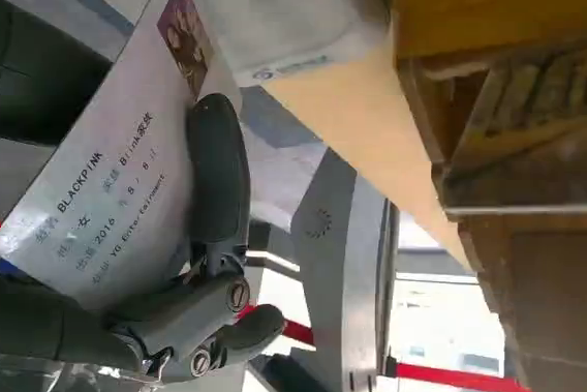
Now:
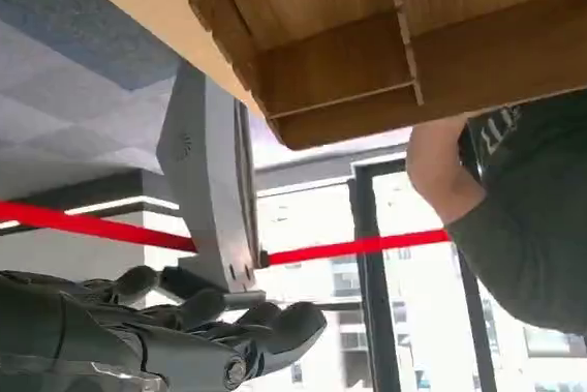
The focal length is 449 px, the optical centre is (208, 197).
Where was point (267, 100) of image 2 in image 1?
[516, 320]
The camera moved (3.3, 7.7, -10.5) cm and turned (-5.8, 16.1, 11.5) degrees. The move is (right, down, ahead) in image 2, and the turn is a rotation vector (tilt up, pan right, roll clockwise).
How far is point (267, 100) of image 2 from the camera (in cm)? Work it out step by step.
Match in image 1: (516, 320)
Lens distortion: small
Without the rotation = (516, 320) rotated by (5.8, -16.1, -11.5) degrees = (365, 217)
Parallax in y = 217 − 100 = 117 px
Pixels from centre = 217 − 197 = 20 px
Depth = (focal length × move down − pixels from centre × move ahead) / parallax = (449 × 7.7 − 20 × (-10.5)) / 117 = (3457.3 − (-210)) / 117 = 3667.3 / 117 = 31.3 cm
